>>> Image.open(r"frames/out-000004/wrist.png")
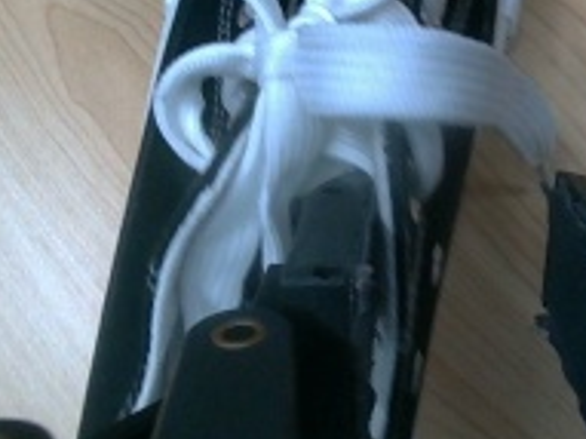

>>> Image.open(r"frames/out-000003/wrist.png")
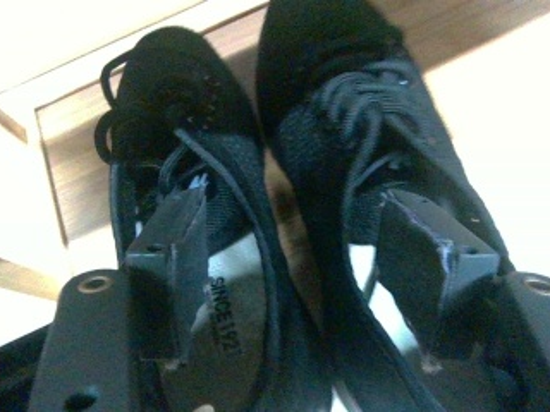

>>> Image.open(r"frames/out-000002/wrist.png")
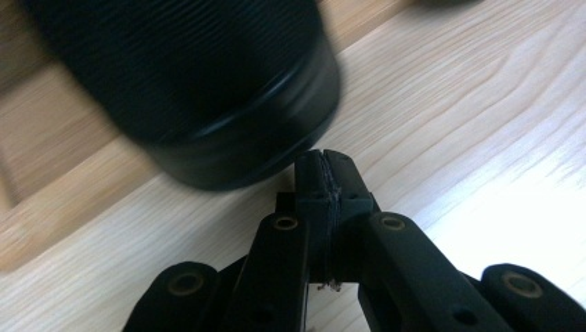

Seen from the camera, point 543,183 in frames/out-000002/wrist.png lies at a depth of 115 mm.
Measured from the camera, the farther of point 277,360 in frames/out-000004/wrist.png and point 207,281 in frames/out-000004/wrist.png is point 207,281 in frames/out-000004/wrist.png.
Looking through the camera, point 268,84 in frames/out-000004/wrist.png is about 86 mm away.
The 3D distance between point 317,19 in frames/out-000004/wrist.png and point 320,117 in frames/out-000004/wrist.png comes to 14 mm.
